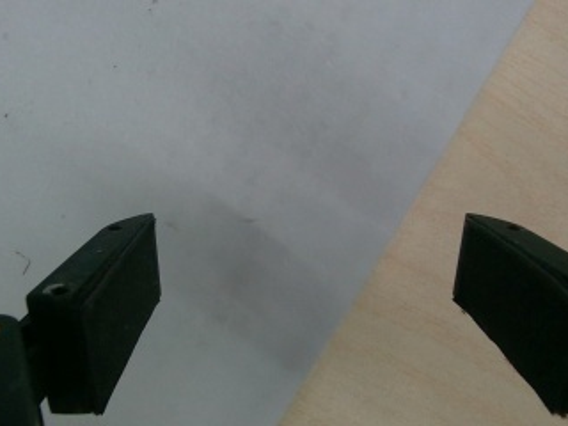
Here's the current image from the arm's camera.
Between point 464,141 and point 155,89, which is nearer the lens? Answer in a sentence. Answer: Point 155,89 is nearer.
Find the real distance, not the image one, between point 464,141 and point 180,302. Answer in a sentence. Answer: It comes to 12.6 cm.
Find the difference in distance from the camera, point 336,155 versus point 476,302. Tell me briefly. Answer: Around 4.5 cm deeper.
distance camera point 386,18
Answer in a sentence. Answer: The depth is 13.8 cm.
